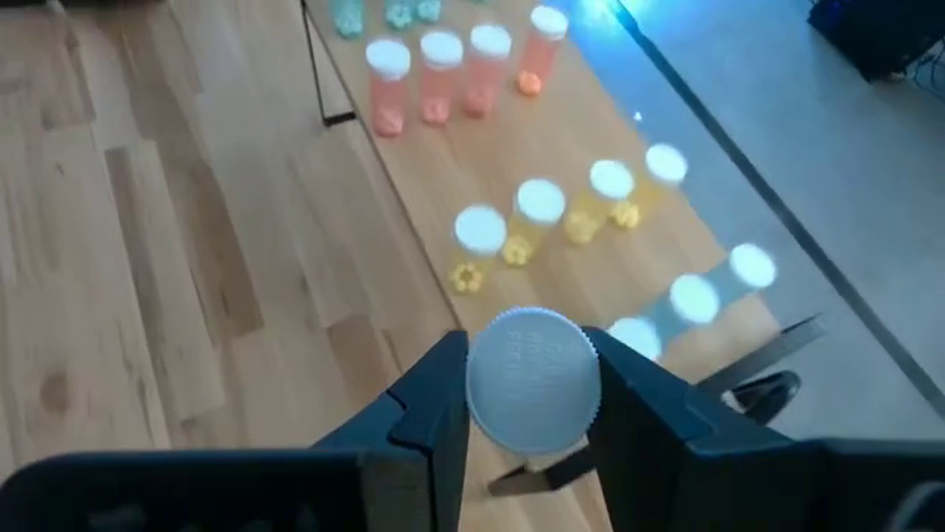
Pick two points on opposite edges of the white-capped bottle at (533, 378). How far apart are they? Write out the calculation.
True size ≈ 2.8 cm
Endpoints: (533, 308), (533, 460)
Size in the image = 460 - 308 = 152 px
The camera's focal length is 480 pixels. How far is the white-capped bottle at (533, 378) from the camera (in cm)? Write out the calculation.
Distance from the camera = focal length × true size / size in the image = 480 × 2.8 / 152 = 8.8 cm
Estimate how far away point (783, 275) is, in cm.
161.7
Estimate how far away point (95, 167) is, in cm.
44.1
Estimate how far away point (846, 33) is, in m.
2.211
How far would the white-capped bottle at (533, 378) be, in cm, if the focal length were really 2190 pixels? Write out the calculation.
Distance from the camera = focal length × true size / size in the image = 2190 × 2.8 / 152 = 40.3 cm
